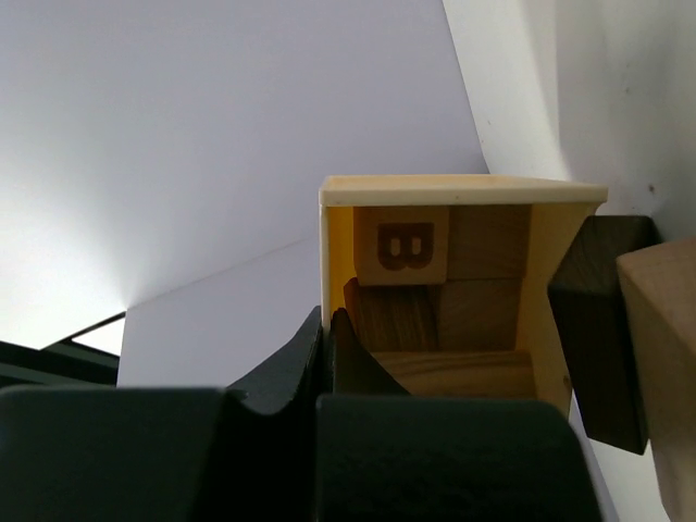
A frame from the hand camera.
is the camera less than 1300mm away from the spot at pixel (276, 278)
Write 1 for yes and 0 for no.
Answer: 1
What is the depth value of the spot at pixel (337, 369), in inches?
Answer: 3.6in
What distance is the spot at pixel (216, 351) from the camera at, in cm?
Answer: 79.3cm
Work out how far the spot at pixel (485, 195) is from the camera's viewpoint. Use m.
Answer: 0.111m
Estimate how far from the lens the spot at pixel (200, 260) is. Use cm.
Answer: 84.4cm
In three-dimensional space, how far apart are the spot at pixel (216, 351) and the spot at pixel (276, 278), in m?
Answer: 0.175m
